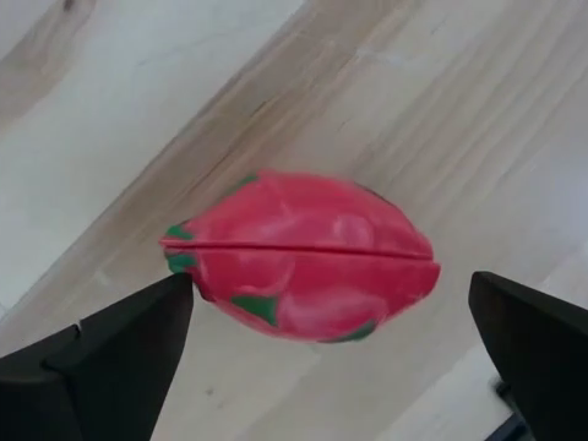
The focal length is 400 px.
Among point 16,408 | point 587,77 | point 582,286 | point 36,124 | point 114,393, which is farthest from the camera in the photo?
point 582,286

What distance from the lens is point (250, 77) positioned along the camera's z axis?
0.404ft

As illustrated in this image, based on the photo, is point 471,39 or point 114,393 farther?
point 471,39

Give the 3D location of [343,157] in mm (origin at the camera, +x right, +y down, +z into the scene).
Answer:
(17, -21, 134)

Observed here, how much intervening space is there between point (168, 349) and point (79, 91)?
8.0cm

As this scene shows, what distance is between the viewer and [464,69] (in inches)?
5.24

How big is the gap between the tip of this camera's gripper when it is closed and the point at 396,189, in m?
0.050

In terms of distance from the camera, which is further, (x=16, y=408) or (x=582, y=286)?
(x=582, y=286)

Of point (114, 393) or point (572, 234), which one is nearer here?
point (114, 393)

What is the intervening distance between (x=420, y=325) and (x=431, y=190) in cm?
5.3

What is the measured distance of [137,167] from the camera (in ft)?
0.407

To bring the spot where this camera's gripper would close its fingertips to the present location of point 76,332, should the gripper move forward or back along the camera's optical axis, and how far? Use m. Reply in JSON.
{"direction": "back", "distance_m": 0.038}

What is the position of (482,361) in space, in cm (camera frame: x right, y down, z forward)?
(7.9, 5.9, 16.4)

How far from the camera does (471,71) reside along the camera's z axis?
133 millimetres

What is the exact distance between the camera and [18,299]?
128 mm

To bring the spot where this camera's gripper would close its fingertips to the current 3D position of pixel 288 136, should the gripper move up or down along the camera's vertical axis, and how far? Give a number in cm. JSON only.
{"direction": "up", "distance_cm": 4.7}

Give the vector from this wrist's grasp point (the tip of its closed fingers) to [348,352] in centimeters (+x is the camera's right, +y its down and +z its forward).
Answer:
(1.0, 3.1, 4.3)

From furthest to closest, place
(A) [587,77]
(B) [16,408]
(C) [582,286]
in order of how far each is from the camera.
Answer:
(C) [582,286] → (A) [587,77] → (B) [16,408]

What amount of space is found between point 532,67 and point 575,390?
111 mm

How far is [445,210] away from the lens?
0.144 m

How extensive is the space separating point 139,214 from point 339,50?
3.25 inches

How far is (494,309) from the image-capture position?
0.094 m

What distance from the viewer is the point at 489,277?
0.327 ft

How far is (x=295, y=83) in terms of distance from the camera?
0.412ft

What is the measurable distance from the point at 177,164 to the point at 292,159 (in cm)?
3.7

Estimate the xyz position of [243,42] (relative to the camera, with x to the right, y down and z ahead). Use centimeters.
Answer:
(-1.5, -5.4, 12.0)

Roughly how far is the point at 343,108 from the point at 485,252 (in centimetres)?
7.9
